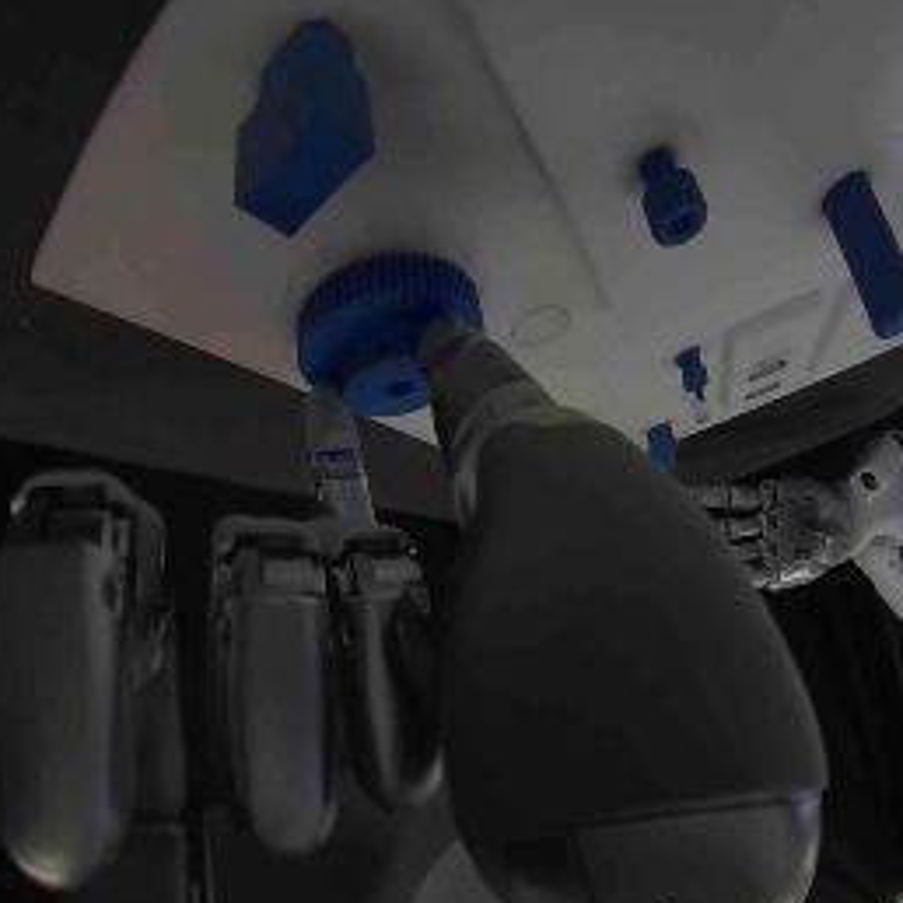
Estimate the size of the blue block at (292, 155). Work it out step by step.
Real span: about 2.6 cm
Endpoints: (258, 215), (352, 54)
Apparent span = sqrt((352 - 258)^2 + (215 - 54)^2) = 186 px
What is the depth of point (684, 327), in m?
0.190
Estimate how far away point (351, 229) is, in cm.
11.1
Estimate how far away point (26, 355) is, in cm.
11.7
